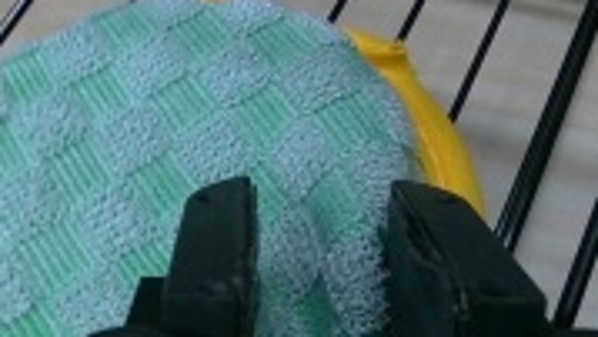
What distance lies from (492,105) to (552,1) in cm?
3.7

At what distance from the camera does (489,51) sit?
0.659 ft

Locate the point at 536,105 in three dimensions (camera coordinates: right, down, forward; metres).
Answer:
(0.060, -0.016, 0.190)

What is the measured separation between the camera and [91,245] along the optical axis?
114mm

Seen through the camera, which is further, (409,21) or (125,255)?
(409,21)

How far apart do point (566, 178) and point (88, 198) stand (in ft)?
0.375

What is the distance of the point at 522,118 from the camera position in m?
0.189

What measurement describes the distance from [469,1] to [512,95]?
0.034 metres

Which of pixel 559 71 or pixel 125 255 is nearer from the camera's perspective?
pixel 125 255

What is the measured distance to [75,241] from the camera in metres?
0.115

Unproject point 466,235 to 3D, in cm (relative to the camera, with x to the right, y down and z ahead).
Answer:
(2.0, 0.8, 8.8)

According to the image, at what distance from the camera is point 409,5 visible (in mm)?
214

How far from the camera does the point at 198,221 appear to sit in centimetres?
8.7

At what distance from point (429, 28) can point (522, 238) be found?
6.9 cm

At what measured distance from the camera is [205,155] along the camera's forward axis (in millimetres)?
122

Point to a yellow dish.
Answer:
[445, 155]

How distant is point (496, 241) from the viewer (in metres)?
0.086
